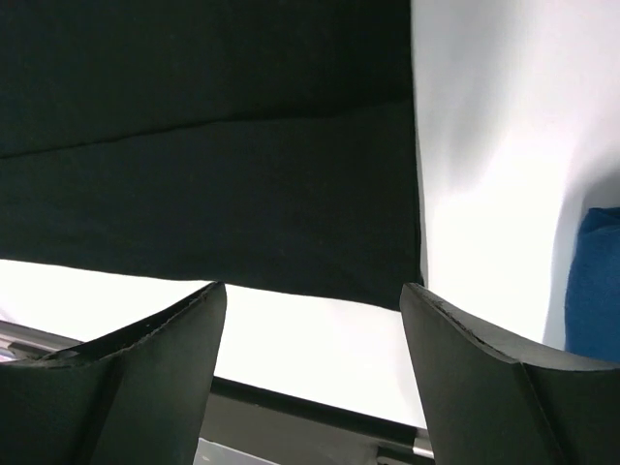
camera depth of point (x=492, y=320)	23.4 cm
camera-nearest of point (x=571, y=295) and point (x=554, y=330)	Point (x=571, y=295)
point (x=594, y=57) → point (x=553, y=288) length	11.7 cm
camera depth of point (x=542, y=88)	14.9 cm
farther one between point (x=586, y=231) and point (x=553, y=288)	Point (x=553, y=288)
